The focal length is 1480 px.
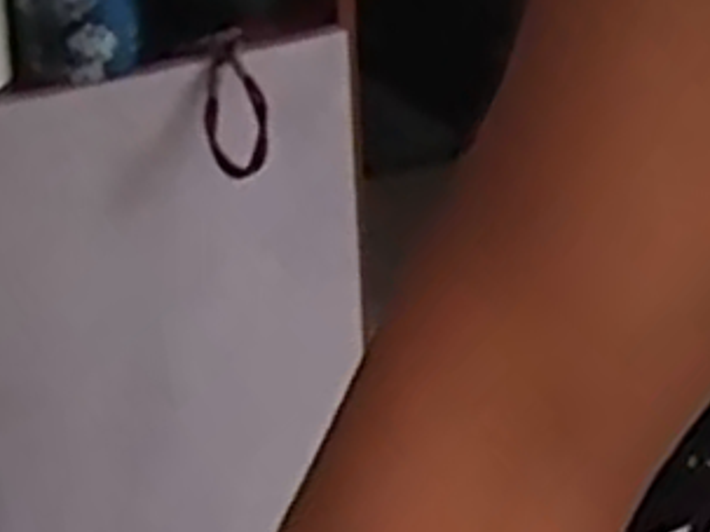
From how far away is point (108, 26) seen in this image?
125.2cm

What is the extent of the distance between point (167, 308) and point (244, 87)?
0.255 meters

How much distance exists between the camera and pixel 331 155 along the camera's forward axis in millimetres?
1410

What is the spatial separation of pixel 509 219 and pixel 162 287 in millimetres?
1053

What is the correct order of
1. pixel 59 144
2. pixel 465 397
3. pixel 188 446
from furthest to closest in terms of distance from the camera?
pixel 188 446 → pixel 59 144 → pixel 465 397

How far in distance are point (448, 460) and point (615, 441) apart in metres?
0.045

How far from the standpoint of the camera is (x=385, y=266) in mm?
1503

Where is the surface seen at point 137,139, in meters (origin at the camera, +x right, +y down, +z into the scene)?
(-0.188, -0.109, 1.276)

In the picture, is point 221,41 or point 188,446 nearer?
point 221,41

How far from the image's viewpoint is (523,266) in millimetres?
366

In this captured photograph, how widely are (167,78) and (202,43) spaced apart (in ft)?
0.206

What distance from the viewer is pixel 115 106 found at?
126.8cm

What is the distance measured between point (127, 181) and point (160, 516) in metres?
0.440

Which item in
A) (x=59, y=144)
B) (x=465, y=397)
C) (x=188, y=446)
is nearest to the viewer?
(x=465, y=397)

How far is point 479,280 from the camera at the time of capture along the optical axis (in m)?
0.374

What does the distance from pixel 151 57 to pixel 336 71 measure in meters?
0.175

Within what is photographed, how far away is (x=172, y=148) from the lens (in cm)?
129.7

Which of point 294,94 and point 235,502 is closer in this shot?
point 294,94

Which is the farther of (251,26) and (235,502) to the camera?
(235,502)

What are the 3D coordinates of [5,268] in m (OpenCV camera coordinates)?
(-0.295, 0.002, 1.254)

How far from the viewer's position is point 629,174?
1.095 ft

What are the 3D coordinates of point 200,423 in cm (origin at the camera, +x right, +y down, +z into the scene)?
(-16.1, 16.3, 154.7)

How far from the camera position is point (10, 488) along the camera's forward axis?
1394 millimetres
